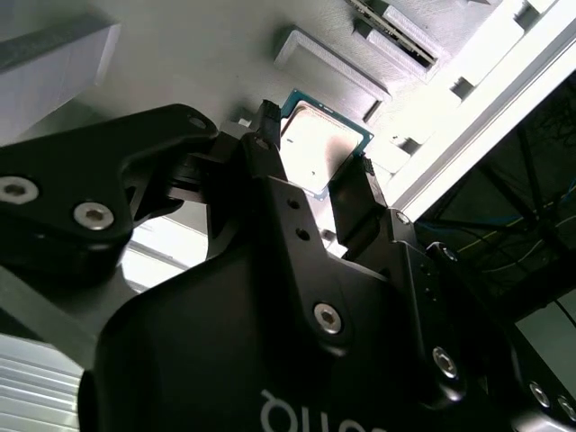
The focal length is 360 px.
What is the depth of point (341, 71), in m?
0.17
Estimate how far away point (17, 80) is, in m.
0.11
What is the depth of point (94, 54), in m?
0.15
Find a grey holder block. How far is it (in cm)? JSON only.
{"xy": [335, 81], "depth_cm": 16.9}
